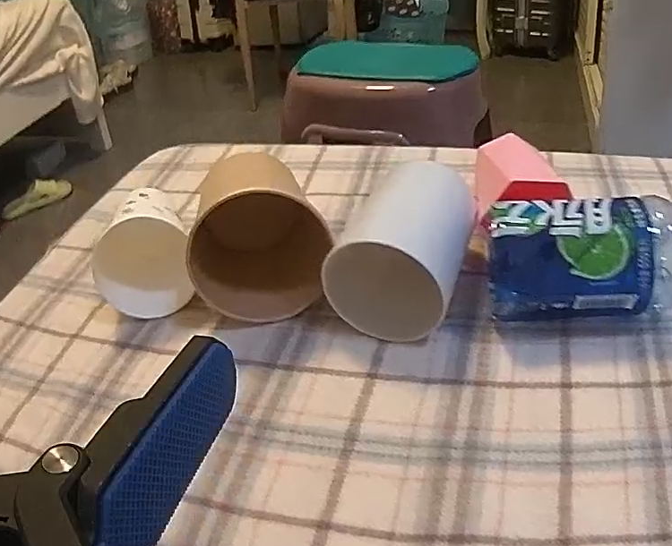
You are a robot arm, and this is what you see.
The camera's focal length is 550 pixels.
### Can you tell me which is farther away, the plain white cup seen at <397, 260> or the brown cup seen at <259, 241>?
That would be the brown cup.

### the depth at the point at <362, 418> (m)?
0.280 m.

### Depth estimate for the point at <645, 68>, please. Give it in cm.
The point at <645, 68> sits about 106.7 cm away.

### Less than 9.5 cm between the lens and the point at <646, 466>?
No.

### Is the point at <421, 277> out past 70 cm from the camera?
No.

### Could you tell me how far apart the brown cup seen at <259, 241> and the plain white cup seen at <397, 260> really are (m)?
Around 0.115 m.

